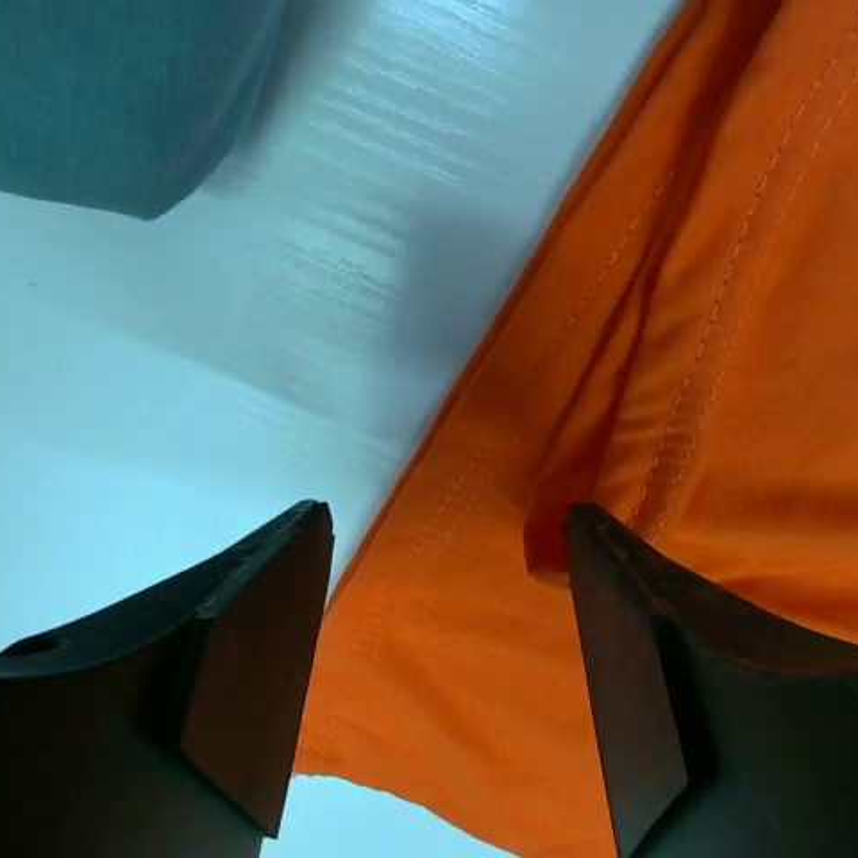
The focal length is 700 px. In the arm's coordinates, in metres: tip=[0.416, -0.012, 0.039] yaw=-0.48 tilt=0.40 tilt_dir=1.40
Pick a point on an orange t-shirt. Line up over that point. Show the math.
Orange t-shirt: pixel (787, 358)
Going straight down, the gripper lands at: (459, 461)
Gap right in the image: about 0.068 m
Gap up in the image: about 0.032 m
Image right, in the arm's axes = (cos(yaw), sin(yaw)) = (cos(-0.48), sin(-0.48)) = (0.887, -0.462)
Image up, in the arm's axes = (-sin(yaw), cos(yaw)) = (0.462, 0.887)
Move = gap right * image right + gap up * image up = 0.068 * (0.887, -0.462) + 0.032 * (0.462, 0.887) = (0.075, -0.003) m
New position = tip + move = (0.416, -0.012) + (0.075, -0.003) = (0.491, -0.015) m
Length of the move = sqrt(0.075^2 + (-0.003)^2) = 0.075 m
Lined up before moving (within 0.02 m)? 0.075 >= 0.02, so no
